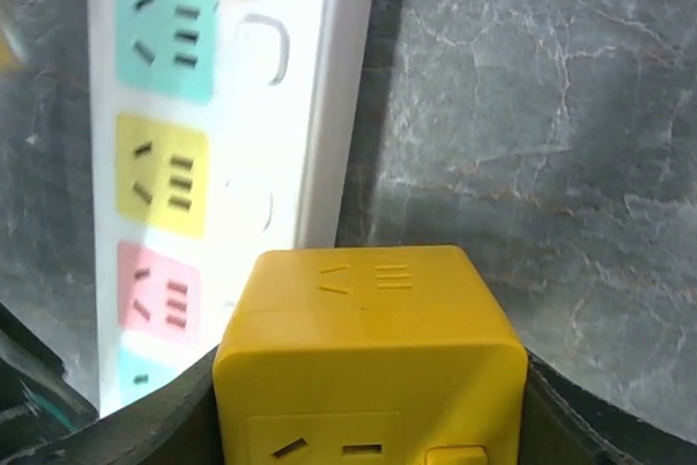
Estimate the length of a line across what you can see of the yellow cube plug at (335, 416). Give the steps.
Physical size ≈ 5.7 cm
Opposite edges: (220, 422), (520, 407)
Size in the image = sqrt((520 - 220)^2 + (422 - 407)^2) = 300 px
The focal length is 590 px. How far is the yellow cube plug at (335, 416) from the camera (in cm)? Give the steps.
Depth = focal length * physical size / size in the image = 590 * 5.7 / 300 = 11.2 cm
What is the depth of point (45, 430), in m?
0.21
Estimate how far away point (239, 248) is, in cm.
17.7
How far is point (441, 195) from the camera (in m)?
0.18
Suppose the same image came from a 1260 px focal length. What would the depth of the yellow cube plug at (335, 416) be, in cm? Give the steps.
Depth = focal length * physical size / size in the image = 1260 * 5.7 / 300 = 23.9 cm
